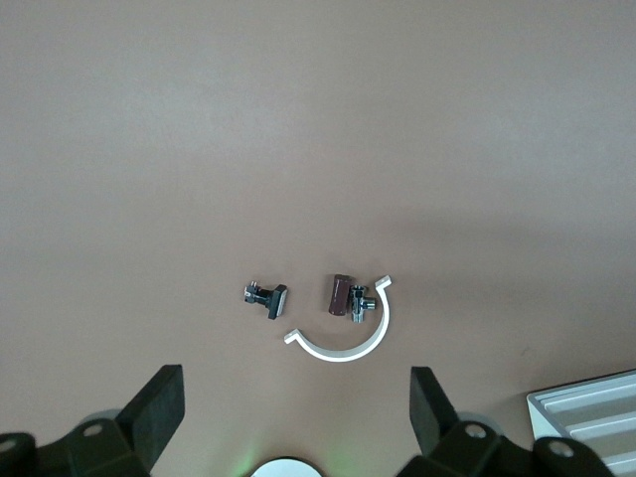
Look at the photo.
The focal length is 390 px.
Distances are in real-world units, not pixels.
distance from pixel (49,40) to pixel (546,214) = 31.3 inches
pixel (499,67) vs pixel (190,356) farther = Pixel (190,356)
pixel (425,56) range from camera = 22.0 inches
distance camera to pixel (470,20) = 21.6 inches
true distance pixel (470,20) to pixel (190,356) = 27.0 inches
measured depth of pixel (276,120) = 22.8 inches
